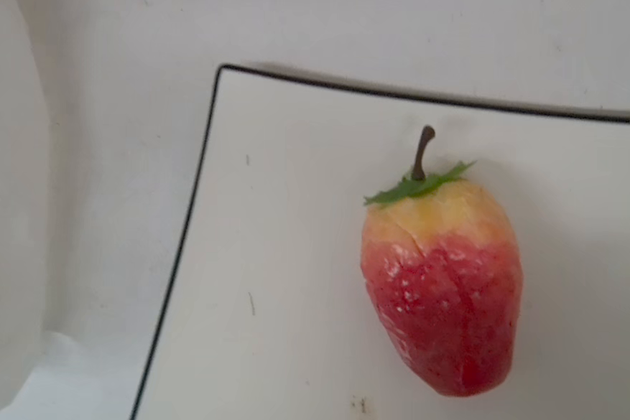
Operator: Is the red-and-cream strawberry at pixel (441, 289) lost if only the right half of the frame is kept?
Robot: no
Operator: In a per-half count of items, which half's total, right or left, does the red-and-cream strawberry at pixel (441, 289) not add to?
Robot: left
